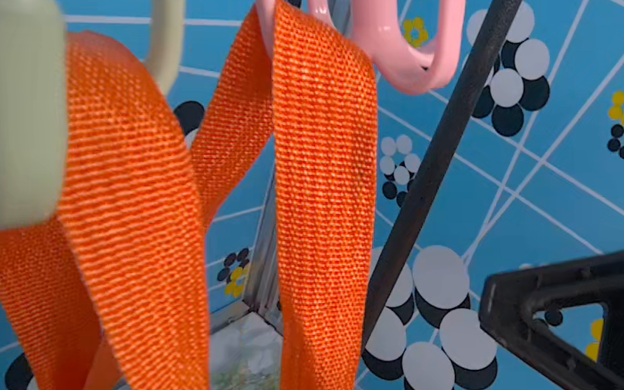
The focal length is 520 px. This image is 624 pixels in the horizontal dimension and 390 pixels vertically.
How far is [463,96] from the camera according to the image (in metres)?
0.345

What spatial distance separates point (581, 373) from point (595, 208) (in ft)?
1.324

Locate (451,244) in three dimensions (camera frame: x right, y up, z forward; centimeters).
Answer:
(17.0, -5.5, 60.1)

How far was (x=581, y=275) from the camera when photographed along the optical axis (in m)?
0.145

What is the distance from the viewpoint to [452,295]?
0.613 meters

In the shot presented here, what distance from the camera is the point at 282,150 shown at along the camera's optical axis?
13.9 cm

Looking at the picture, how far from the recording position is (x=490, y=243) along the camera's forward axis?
1.859ft

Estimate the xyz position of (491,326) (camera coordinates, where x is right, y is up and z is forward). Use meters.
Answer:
(0.056, -0.038, 0.151)

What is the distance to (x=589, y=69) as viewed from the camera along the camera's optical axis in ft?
1.528

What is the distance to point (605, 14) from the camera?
44.8 cm

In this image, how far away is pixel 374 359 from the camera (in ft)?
2.349

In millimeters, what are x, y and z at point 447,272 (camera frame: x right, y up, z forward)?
(169, -89, 613)

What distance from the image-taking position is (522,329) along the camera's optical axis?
0.149 meters
